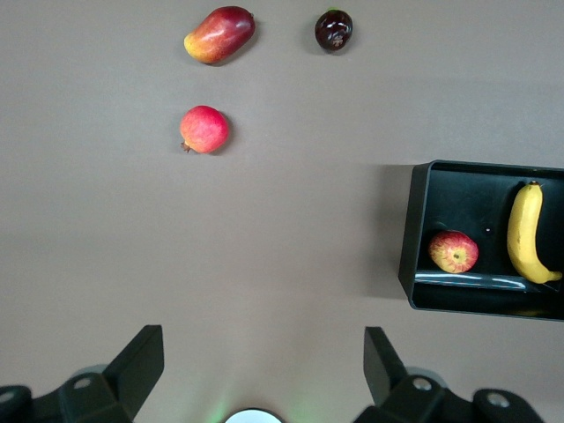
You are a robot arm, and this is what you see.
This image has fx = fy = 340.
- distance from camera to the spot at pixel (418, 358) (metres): 0.680
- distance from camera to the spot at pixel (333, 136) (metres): 0.613
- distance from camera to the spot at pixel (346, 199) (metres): 0.632
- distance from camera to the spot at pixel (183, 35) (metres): 0.598
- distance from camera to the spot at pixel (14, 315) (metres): 0.708
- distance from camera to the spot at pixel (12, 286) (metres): 0.696
